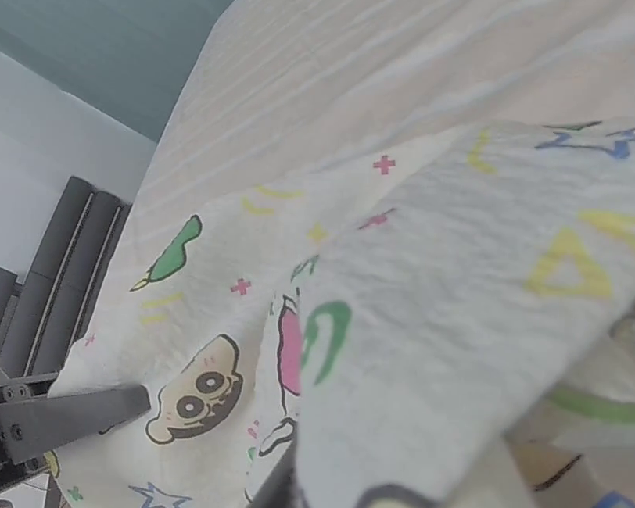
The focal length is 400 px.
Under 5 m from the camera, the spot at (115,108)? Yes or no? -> Yes
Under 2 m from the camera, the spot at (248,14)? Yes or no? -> Yes
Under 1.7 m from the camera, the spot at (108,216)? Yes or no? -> No
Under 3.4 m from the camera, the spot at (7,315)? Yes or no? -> Yes
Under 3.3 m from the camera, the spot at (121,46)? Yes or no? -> Yes
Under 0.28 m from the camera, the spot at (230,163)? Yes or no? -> No
